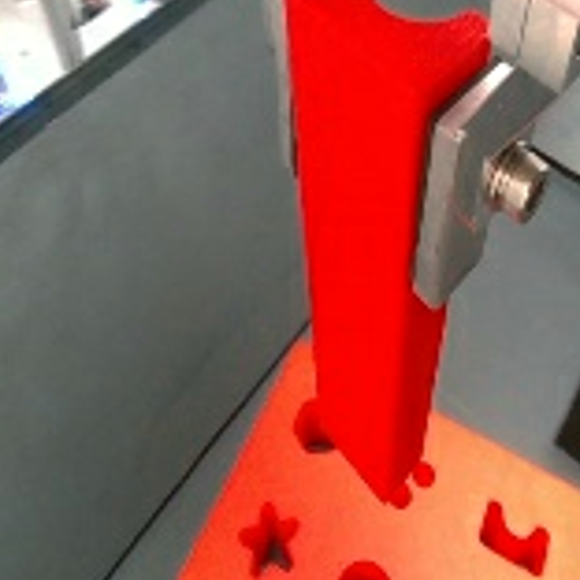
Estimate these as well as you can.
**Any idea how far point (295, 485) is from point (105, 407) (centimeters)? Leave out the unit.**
13.9

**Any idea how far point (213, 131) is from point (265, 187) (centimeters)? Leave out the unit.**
5.4

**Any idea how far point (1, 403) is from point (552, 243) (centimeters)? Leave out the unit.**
47.1

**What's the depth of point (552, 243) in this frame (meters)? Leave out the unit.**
0.542

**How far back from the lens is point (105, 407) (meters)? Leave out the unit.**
0.415

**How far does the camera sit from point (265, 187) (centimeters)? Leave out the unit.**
48.9

